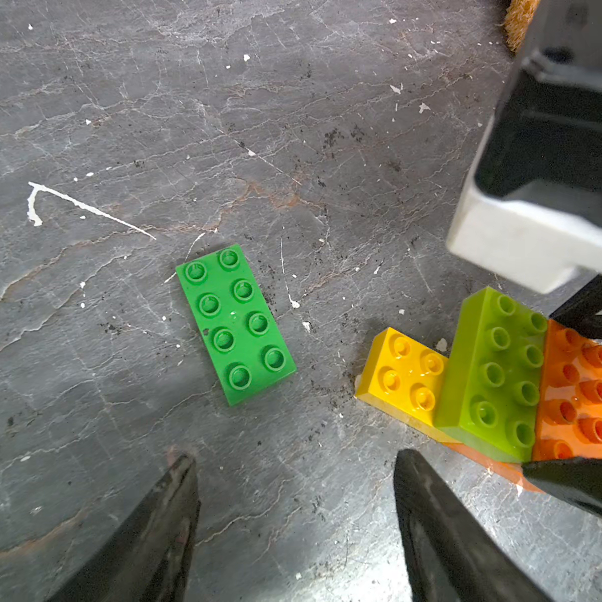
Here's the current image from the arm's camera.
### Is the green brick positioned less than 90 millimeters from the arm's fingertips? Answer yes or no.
Yes

